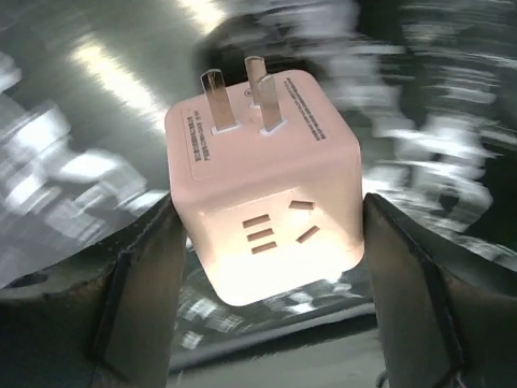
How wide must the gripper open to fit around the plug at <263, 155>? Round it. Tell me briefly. To grasp the plug at <263, 155>, the gripper must open about 5 cm.
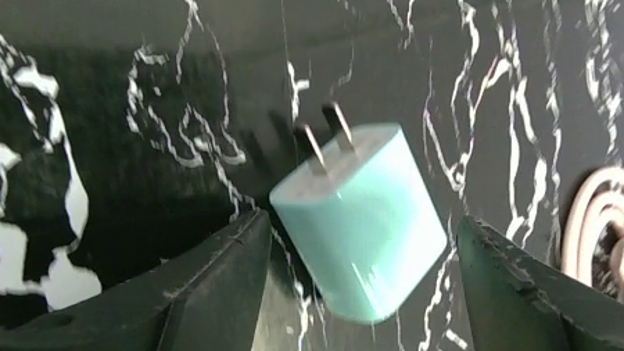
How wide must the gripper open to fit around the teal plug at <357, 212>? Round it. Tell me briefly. To grasp the teal plug at <357, 212>, the gripper must open about 4 cm.
